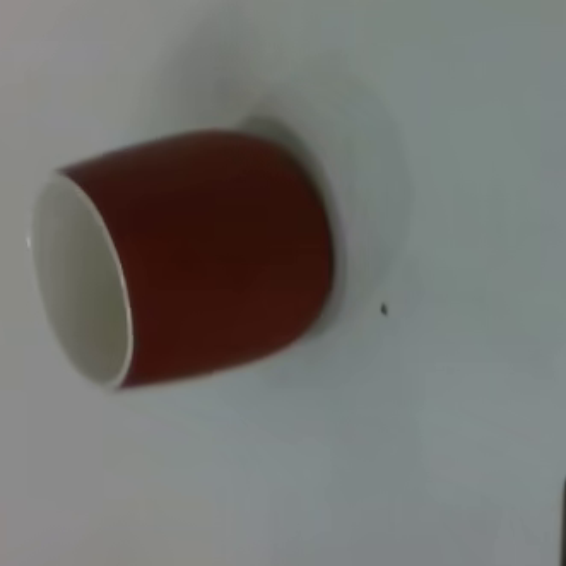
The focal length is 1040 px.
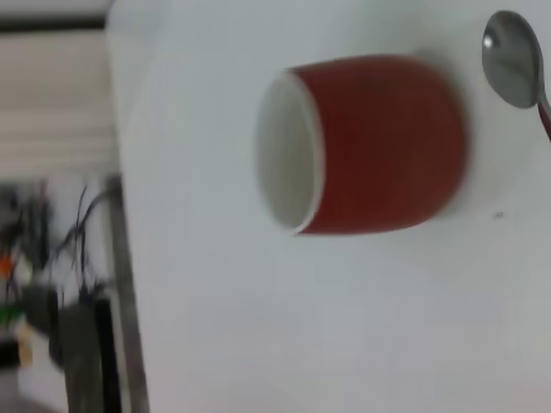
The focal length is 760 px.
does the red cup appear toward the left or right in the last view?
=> right
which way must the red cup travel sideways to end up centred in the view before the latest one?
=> right
